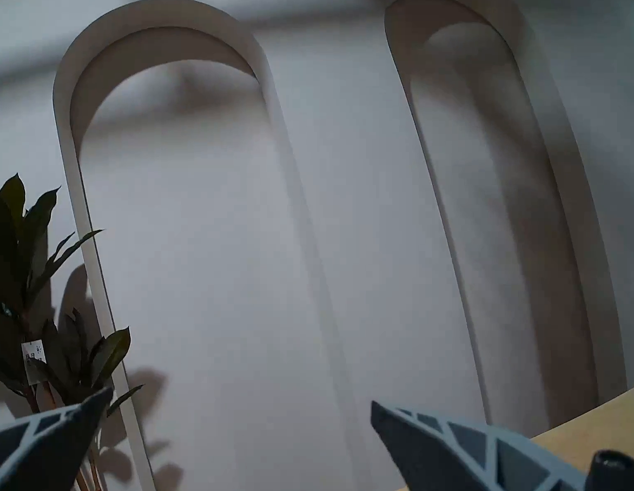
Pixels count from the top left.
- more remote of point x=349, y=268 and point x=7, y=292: Point x=349, y=268.
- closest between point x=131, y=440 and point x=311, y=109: Point x=131, y=440.
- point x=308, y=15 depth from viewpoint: 1.59 m.
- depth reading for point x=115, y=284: 1.43 m.
